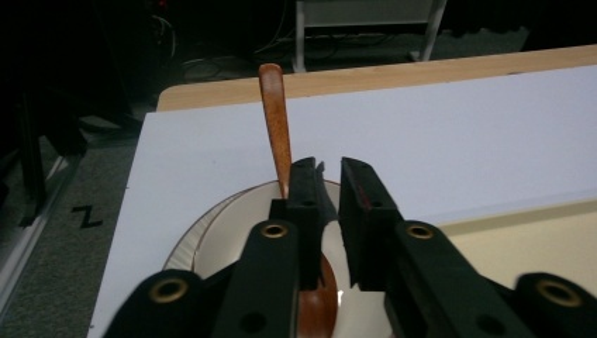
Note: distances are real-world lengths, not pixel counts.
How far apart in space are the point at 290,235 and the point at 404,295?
0.097 feet

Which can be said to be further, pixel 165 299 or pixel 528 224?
pixel 528 224

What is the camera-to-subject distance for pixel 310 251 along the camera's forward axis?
0.264 feet

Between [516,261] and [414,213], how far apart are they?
0.078 metres

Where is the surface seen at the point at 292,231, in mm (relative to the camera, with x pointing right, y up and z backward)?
(-1, -15, -71)

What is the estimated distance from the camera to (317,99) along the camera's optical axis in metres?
0.393

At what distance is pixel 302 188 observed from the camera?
8.7cm

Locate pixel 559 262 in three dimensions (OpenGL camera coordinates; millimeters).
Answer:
(197, -71, -227)

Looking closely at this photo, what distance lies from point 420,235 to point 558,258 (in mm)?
238

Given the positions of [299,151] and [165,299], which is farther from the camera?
[299,151]

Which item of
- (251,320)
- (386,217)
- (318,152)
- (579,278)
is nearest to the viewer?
(251,320)

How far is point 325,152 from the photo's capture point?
313 mm

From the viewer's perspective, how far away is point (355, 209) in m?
0.086

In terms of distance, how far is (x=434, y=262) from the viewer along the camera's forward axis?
0.061 m

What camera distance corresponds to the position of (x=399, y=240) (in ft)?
0.227

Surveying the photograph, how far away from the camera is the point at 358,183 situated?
92mm

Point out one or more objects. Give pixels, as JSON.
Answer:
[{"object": "spoon", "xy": [276, 127]}]

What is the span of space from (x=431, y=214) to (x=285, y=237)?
220 mm
